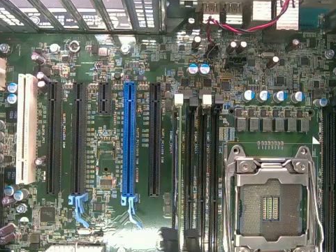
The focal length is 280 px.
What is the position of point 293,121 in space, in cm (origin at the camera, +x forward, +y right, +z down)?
(22.4, 10.3, -0.4)

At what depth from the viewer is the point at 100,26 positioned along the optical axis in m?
0.220

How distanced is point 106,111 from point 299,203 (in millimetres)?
176

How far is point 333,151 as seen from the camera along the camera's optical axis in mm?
229

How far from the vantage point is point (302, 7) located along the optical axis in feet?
0.722

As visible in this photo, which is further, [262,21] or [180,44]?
[180,44]

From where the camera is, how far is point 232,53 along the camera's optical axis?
0.227 metres

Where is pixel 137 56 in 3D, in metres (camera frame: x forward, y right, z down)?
(0.232, -0.025, -0.058)

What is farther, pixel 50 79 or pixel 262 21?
pixel 50 79

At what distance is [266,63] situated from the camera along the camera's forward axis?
0.233 metres

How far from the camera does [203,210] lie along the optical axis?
224 mm

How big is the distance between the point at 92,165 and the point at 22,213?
7.0 centimetres

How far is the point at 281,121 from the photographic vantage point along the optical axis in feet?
0.736

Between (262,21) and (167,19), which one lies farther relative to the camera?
(167,19)

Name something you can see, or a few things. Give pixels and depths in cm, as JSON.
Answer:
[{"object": "socket", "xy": [268, 205], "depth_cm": 22.5}]

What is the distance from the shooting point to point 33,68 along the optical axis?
22.8 cm

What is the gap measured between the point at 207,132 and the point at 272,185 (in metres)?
0.068

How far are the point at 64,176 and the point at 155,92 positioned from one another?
0.334 ft
